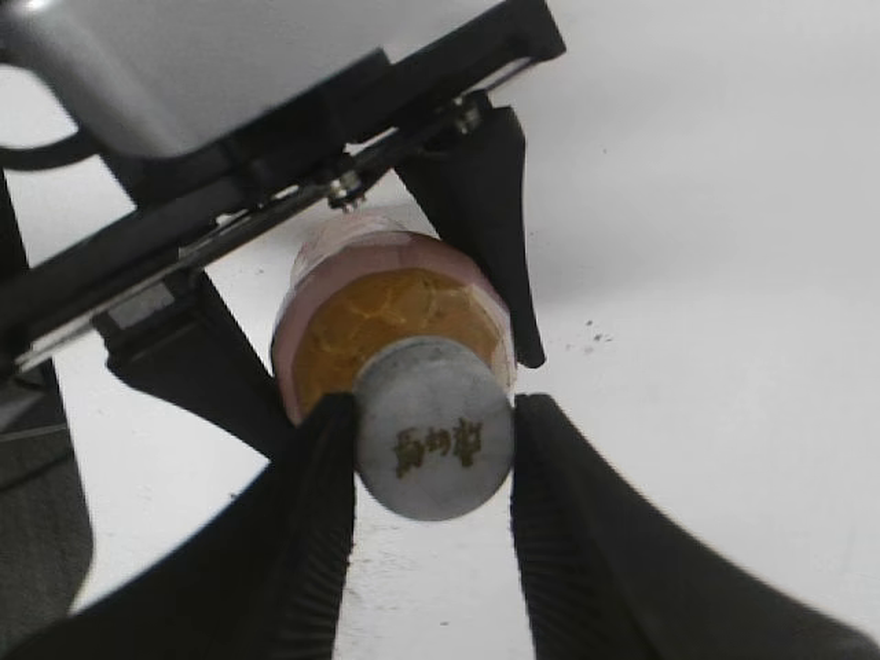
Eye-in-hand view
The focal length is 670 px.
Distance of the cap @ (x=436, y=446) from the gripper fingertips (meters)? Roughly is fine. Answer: 0.01
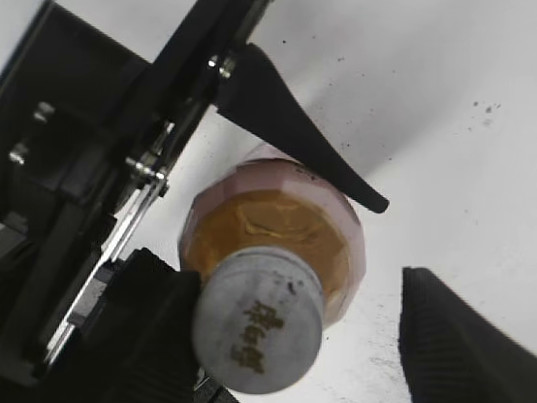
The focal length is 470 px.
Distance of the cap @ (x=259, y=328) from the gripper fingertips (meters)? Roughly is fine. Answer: 0.02
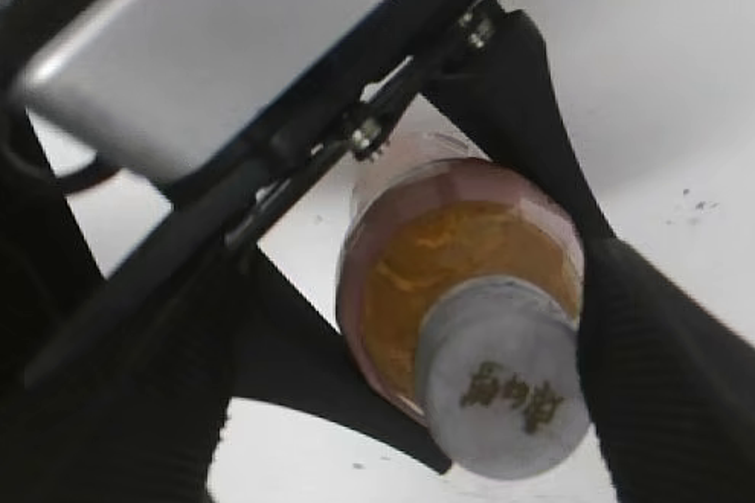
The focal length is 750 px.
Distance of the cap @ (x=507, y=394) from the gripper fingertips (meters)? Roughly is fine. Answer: 0.02
